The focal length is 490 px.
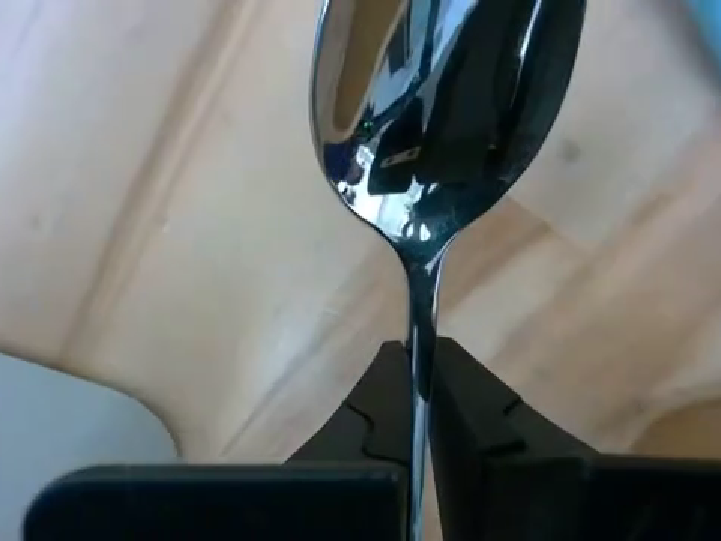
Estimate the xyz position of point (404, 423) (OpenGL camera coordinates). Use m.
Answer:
(0.006, -0.022, -0.069)

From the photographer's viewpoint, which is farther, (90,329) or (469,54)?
(90,329)

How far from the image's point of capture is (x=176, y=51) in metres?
0.105

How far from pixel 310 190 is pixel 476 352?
60 millimetres

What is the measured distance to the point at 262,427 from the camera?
0.142 m

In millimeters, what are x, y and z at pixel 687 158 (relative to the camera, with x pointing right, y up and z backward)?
(72, 25, -106)

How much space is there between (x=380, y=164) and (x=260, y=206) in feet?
0.128

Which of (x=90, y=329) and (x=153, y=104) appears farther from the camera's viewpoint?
(x=90, y=329)

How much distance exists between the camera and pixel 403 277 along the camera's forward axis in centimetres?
12.1

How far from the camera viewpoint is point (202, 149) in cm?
11.2

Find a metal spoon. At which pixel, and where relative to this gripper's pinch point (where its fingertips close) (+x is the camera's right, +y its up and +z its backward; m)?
(440, 104), offset (0.003, 0.049, 0.024)

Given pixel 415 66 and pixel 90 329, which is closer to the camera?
pixel 415 66

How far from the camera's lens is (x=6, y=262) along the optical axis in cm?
12.7

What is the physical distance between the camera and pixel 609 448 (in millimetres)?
136

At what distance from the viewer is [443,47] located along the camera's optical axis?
0.082 m

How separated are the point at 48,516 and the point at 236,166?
88 mm

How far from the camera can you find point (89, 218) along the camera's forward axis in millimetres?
121
